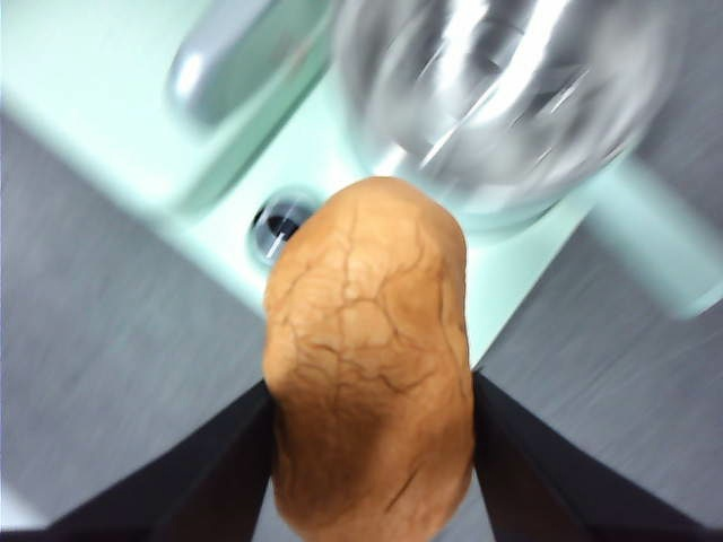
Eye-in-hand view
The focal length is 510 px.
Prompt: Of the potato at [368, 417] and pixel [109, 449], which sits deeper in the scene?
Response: pixel [109, 449]

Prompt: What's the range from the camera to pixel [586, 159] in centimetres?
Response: roughly 22 cm

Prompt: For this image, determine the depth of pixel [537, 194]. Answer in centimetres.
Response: roughly 22 cm

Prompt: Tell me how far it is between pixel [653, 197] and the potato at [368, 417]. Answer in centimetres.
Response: roughly 20 cm

